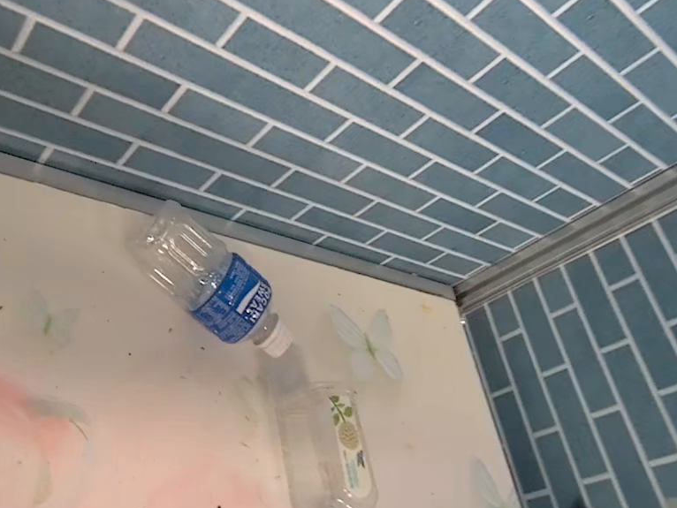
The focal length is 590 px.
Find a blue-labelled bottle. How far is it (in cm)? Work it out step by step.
Location: (207, 276)
Endpoints: (148, 227), (288, 347)
Apparent span = √((288 − 148)² + (347 − 227)²) = 184 px
Actual span ≈ 16.5 cm
Depth = focal length × actual span ÷ apparent span = 590 × 16.5 ÷ 184 = 52.9 cm
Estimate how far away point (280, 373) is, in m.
0.579
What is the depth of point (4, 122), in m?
0.497
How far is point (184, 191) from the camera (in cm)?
61.5
